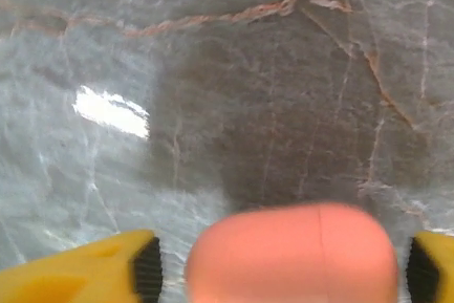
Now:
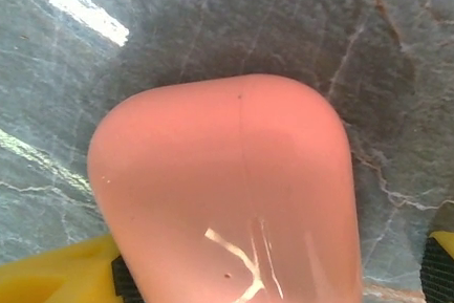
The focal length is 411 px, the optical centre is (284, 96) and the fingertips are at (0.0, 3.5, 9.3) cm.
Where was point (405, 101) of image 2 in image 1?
[425, 162]
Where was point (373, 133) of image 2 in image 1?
[409, 189]
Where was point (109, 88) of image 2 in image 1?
[216, 197]
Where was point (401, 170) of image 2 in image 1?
[436, 211]
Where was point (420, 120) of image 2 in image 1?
[440, 172]
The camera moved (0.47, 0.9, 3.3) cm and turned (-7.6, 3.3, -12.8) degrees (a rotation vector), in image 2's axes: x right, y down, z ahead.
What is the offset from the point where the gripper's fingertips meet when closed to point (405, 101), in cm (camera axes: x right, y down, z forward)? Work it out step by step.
Same point in image 1: (425, 162)
Lens distortion: small
With the camera's turn undone = (425, 162) rotated by (7.6, -3.3, 12.8) degrees = (386, 133)
Shift in y = 133 - 101 = 32 px
Pixels from centre = 133 - 96 = 37 px
Depth = (focal length × move down - pixels from centre × move ahead) / shift = (411 × 0.9 - 37 × 3.3) / 32 = (369.9 - 122.1) / 32 = 247.8 / 32 = 7.7 cm
Right of the camera = (x - centre x) × depth / focal length = (405 - 284) × 7.7 / 411 = 2.3 cm
Down from the camera = (y - centre y) × depth / focal length = (101 - 96) × 7.7 / 411 = 0.1 cm
From the fingertips = (right, down, depth) - fingertips = (2.3, 0.1, 7.7) - (0.0, 3.5, 9.3) = (2.3, -3.4, -1.6) cm
If I closed now, would that point be between the fingertips? no
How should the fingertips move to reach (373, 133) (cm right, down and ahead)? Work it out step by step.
Same point in image 1: (409, 189)
Lens distortion: small
With the camera's turn undone = (409, 189) rotated by (7.6, -3.3, 12.8) degrees = (364, 154)
Shift in y = 154 - 133 = 21 px
Pixels from centre = 154 - 96 = 58 px
Depth = (focal length × move down - pixels from centre × move ahead) / shift = (411 × 0.9 - 58 × 3.3) / 21 = (369.9 - 191.4) / 21 = 178.5 / 21 = 8.5 cm
Right of the camera = (x - centre x) × depth / focal length = (373 - 284) × 8.5 / 411 = 1.8 cm
Down from the camera = (y - centre y) × depth / focal length = (133 - 96) × 8.5 / 411 = 0.8 cm
From the fingertips = (right, down, depth) - fingertips = (1.8, 0.8, 8.5) - (0.0, 3.5, 9.3) = (1.8, -2.7, -0.8) cm
If I closed now, would that point be between the fingertips? no
